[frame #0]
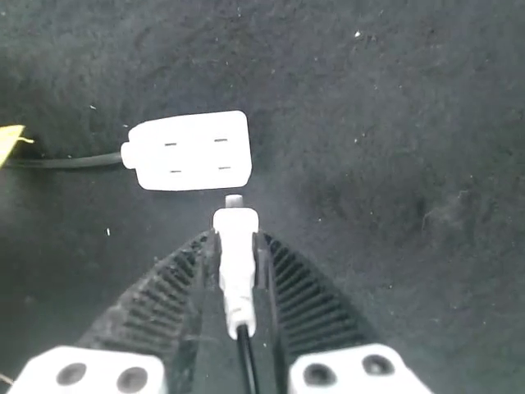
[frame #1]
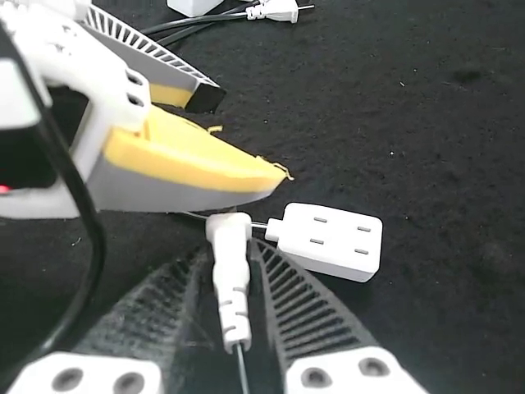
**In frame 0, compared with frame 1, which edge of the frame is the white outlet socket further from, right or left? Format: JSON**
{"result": "right"}

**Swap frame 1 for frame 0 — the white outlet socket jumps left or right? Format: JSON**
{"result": "left"}

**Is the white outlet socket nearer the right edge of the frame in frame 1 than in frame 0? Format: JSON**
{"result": "yes"}

